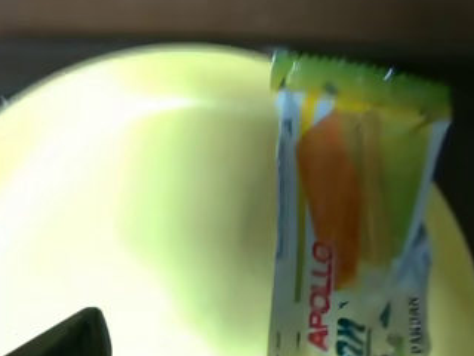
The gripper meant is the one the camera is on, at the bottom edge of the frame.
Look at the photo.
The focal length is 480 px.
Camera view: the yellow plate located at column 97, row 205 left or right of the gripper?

left

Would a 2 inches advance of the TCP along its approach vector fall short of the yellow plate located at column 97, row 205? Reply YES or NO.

YES

